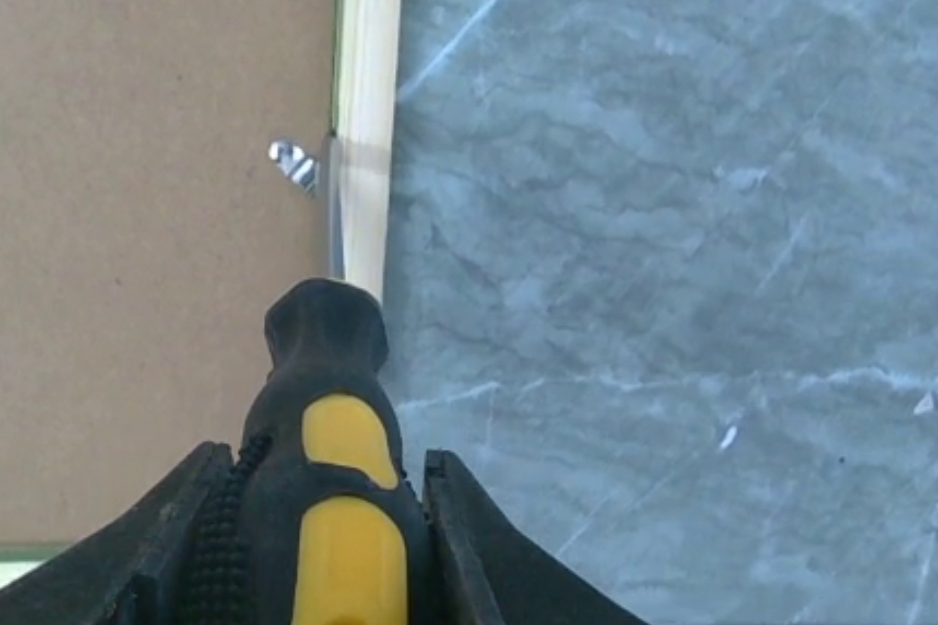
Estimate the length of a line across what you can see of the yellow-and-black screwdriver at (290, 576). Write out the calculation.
Physical size: about 2.4 cm
Edge pixels: (182, 576), (436, 576)
Apparent size = 436 - 182 = 254 px
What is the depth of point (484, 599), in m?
0.084
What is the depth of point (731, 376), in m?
0.305
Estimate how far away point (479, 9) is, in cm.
26.5
